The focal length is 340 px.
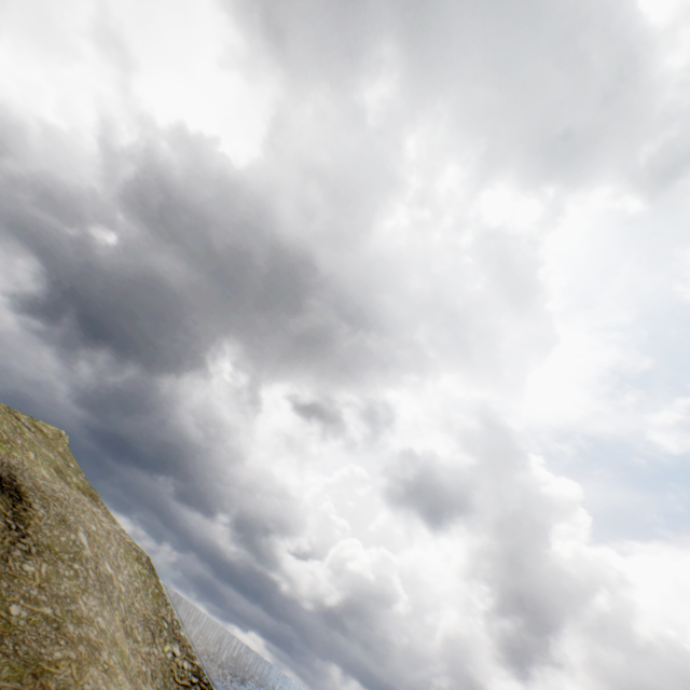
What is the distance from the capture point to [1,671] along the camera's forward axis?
1609 centimetres

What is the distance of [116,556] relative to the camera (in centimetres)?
3625

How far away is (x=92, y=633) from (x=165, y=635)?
61.5 ft

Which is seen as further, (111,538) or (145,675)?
(111,538)

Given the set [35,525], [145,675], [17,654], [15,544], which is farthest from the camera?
[145,675]

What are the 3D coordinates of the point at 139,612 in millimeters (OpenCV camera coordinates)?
(-20427, 26646, 34312)

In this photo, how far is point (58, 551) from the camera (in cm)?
2631

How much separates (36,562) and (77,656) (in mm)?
7362

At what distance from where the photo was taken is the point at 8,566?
21297 mm

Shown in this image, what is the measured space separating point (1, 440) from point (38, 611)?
69.3 ft

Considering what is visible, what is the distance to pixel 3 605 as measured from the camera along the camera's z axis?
18969 millimetres

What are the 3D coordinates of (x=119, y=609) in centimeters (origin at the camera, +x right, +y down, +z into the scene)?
(-1954, 2290, 2984)

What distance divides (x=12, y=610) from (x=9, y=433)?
25555mm

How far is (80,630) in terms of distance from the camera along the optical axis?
21750 millimetres

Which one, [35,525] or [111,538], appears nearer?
[35,525]

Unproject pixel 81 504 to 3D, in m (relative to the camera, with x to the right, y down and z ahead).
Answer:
(-26.58, 16.03, 34.78)

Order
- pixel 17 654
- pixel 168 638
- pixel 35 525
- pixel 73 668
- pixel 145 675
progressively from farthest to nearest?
pixel 168 638, pixel 145 675, pixel 35 525, pixel 73 668, pixel 17 654

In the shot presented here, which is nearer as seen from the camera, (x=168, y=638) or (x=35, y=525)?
(x=35, y=525)

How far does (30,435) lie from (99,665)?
39551 mm

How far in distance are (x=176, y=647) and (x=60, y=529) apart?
783 inches

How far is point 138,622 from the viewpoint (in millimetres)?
33094

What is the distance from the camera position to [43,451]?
46.2 meters

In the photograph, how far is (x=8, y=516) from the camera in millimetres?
24891
